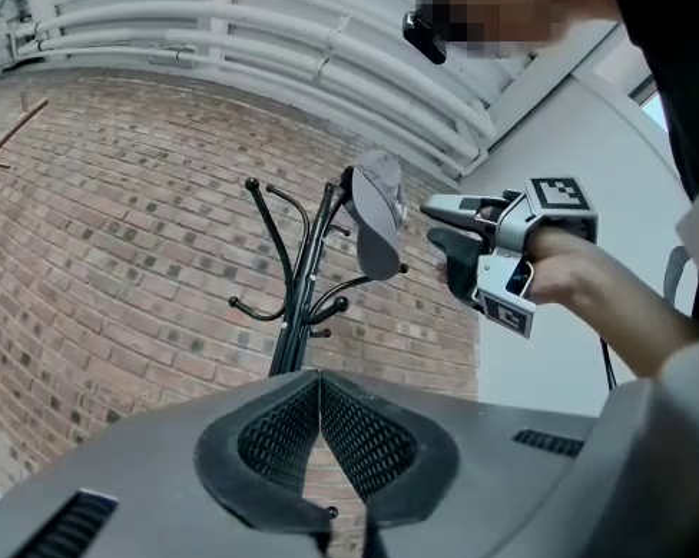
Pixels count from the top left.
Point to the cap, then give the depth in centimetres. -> (373, 211), 27.1 centimetres
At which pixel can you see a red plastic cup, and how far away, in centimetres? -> There isn't a red plastic cup in this view.
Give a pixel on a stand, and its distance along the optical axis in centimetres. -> (305, 281), 39.0 centimetres
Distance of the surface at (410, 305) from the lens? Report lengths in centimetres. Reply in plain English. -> From the lens, the surface at (410, 305) is about 87.8 centimetres away.
